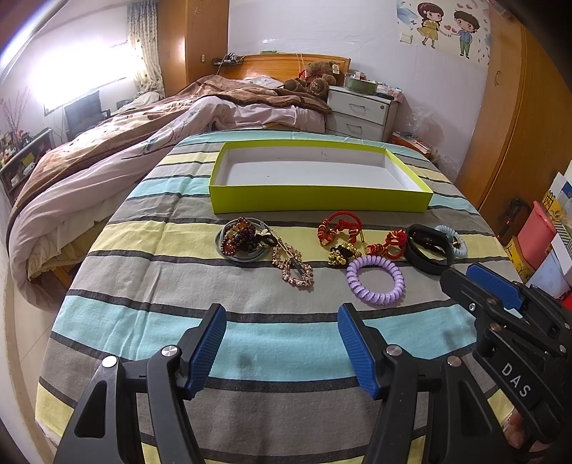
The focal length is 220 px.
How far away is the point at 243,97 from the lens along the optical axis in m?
0.904

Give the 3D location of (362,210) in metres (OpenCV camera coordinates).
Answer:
(0.094, -0.047, 0.247)

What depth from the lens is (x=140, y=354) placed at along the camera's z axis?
118mm

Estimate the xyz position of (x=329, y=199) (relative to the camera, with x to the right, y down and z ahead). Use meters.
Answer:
(0.049, -0.054, 0.229)

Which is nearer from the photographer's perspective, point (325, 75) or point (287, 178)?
point (287, 178)

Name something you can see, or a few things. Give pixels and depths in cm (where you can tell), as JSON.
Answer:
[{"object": "cloth-covered table", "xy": [250, 343], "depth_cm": 13.7}, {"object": "purple coil band", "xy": [375, 280]}, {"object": "gold chain bracelet", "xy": [293, 268]}, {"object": "pale blue coil band", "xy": [452, 239]}, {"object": "empty lime-green tray", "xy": [318, 203], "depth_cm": 23.2}, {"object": "white nightstand", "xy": [361, 111], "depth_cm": 105.7}]

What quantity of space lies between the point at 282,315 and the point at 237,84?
6.489ft

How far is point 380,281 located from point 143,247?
226 millimetres

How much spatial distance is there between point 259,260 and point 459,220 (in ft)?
0.990

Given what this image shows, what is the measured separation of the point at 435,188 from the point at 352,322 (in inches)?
14.16

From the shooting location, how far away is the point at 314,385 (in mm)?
119

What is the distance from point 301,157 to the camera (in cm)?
33.6

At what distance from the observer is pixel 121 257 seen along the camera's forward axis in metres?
0.173

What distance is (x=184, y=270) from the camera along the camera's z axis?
0.575 ft

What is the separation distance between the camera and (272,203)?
0.742 feet

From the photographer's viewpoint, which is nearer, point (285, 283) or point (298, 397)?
point (298, 397)

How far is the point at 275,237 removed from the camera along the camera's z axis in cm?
19.1

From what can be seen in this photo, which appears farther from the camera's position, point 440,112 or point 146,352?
point 440,112
